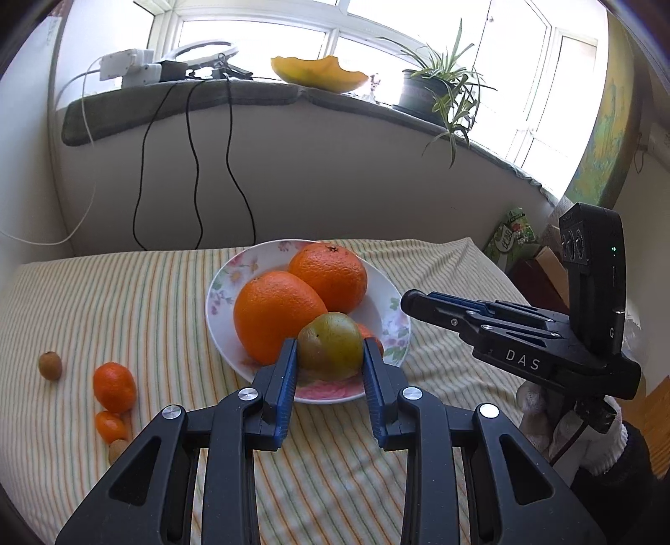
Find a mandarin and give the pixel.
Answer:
[114,387]

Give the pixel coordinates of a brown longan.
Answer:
(50,365)

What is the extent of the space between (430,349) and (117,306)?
0.317 metres

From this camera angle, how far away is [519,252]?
661mm

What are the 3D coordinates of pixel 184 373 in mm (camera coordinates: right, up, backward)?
(-114, -74, -167)

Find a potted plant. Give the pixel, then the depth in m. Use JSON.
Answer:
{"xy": [436, 88], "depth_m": 0.373}

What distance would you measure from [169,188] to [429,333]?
423 millimetres

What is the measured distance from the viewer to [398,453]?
0.155 m

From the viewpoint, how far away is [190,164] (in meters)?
0.325

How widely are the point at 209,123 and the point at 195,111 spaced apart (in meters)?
0.031

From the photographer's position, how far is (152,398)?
0.143 metres

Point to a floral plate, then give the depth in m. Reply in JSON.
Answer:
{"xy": [385, 294], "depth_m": 0.250}

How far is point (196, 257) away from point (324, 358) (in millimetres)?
225

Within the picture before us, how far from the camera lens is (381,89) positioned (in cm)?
91.2

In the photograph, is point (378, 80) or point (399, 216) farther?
point (378, 80)

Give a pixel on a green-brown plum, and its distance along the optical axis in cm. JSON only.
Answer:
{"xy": [331, 346], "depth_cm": 10.2}

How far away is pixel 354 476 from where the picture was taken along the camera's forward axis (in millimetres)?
139

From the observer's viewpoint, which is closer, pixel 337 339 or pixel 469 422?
pixel 469 422

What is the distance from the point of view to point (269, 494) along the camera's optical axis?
4.62 inches

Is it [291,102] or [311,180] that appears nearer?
[291,102]

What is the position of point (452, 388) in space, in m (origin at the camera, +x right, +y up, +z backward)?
(0.116, -0.104, -0.208)

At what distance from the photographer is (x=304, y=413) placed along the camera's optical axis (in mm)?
171
